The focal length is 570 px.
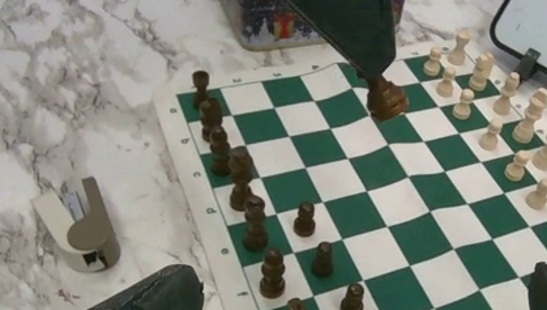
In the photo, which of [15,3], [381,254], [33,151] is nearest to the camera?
[381,254]

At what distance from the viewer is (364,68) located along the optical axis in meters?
0.202

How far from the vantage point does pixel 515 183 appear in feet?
1.479

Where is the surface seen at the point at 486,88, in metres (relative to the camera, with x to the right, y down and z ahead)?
(0.209, -0.067, 0.538)

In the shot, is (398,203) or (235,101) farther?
(235,101)

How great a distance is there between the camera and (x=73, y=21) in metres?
0.580

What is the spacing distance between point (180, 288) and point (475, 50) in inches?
20.63

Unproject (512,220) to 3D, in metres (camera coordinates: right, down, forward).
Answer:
(0.189, 0.051, 0.423)

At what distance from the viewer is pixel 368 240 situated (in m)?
0.408

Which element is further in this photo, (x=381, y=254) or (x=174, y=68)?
(x=174, y=68)

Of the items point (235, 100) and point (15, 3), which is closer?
point (235, 100)

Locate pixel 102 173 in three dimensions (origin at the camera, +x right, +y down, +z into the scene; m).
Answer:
(-0.123, 0.015, 0.449)

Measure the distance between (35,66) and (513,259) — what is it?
0.427 metres

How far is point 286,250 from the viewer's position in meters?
0.401

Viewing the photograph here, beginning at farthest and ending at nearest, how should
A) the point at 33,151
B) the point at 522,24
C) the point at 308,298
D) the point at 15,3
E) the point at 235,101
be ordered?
the point at 15,3 → the point at 522,24 → the point at 235,101 → the point at 33,151 → the point at 308,298

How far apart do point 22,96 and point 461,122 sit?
368mm

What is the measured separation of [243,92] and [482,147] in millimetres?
216

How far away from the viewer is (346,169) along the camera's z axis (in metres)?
0.456

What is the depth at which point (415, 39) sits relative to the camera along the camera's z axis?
591 mm

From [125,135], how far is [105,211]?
10.1 centimetres

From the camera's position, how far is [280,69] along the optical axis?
541 millimetres

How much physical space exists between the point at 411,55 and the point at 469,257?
248mm

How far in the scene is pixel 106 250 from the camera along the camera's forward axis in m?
0.380
